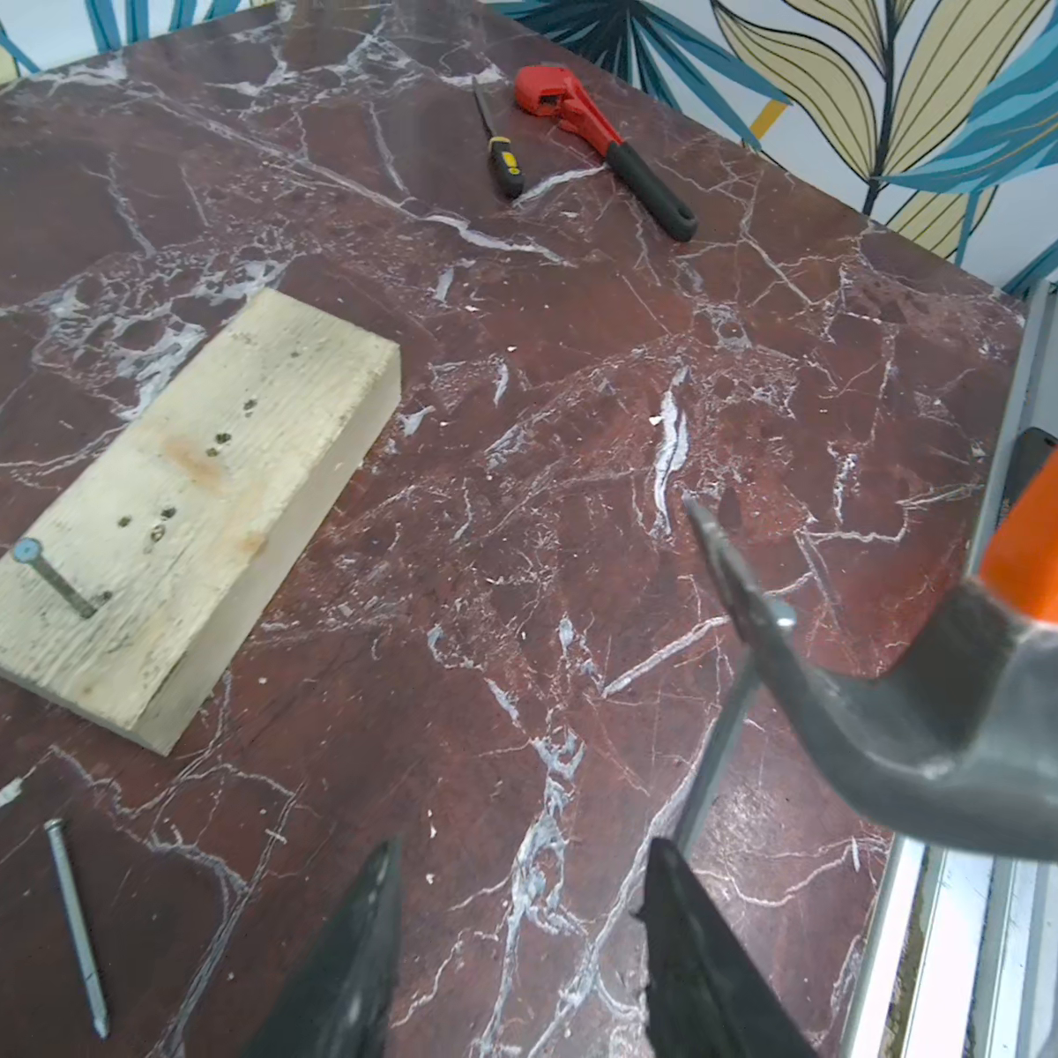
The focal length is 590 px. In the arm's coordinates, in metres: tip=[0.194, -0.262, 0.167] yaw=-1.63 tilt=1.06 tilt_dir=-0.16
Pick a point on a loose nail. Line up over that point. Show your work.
Loose nail: at (78, 923)
Where the gripper would land: (442, 909)
Error right in the picture: about -0.124 m
Error up in the picture: about -0.005 m
Picture right, in the arm's axes = (cos(yaw), sin(yaw)) = (cos(-1.63), sin(-1.63)) = (-0.059, -0.998)
Picture up, in the arm's axes = (-sin(yaw), cos(yaw)) = (0.998, -0.059)
Move = error right * picture right + error up * picture up = -0.124 * (-0.059, -0.998) + (-0.005) * (0.998, -0.059) = (0.002, 0.124) m
Goal = tip + move = (0.194, -0.262) + (0.002, 0.124) = (0.196, -0.138) m
Distance to move = sqrt(0.002^2 + 0.124^2) = 0.124 m
Lined up before the move (within 0.02 m)? 0.124 >= 0.02, so no
